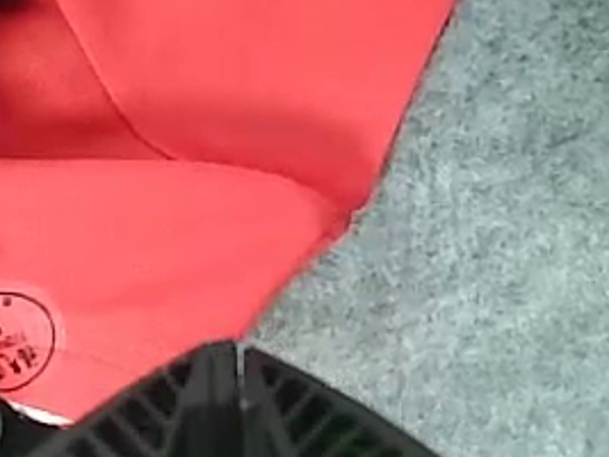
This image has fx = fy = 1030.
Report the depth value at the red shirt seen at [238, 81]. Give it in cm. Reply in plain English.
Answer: Close to 24 centimetres.
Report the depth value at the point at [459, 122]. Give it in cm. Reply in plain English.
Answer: Close to 25 centimetres.
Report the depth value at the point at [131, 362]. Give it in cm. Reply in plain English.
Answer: Close to 21 centimetres.
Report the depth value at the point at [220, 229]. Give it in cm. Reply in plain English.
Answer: Close to 21 centimetres.
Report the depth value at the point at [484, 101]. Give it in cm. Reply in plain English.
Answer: Close to 24 centimetres.
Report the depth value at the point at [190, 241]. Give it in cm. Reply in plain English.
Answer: Close to 21 centimetres.
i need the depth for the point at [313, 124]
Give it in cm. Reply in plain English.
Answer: I'd estimate 24 centimetres.
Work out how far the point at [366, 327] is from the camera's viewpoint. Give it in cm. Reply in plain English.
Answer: The camera is 26 centimetres from the point at [366, 327].
